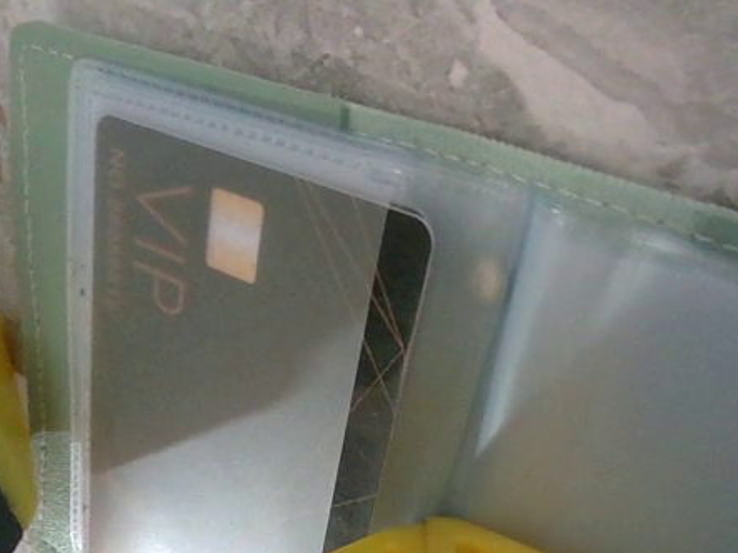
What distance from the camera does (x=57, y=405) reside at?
0.13 meters

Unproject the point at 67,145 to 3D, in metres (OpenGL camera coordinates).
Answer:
(-0.051, 0.022, -0.115)

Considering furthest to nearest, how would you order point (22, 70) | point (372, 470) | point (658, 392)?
point (22, 70), point (372, 470), point (658, 392)

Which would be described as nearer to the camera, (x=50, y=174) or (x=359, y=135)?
(x=359, y=135)

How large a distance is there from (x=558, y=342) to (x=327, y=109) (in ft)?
0.14

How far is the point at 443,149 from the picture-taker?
82 millimetres

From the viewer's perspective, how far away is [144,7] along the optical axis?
3.99 inches

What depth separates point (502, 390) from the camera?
8.3cm

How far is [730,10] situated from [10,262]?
12.8cm

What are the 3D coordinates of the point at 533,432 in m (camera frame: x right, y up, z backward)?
(0.021, -0.020, -0.082)

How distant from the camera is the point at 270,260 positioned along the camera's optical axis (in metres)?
0.10

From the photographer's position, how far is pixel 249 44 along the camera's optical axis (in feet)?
0.31

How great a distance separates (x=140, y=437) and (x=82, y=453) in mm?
19

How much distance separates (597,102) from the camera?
2.82 inches

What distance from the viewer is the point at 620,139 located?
2.80 inches

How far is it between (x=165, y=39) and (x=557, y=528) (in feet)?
0.29

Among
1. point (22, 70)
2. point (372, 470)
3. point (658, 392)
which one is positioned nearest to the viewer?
point (658, 392)

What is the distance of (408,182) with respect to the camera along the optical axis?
0.08 m

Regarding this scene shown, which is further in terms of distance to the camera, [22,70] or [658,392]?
[22,70]

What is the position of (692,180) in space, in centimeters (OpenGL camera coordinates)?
(3.5, 1.0, -6.8)

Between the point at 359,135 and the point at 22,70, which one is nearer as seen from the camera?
the point at 359,135

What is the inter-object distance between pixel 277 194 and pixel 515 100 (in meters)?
0.04
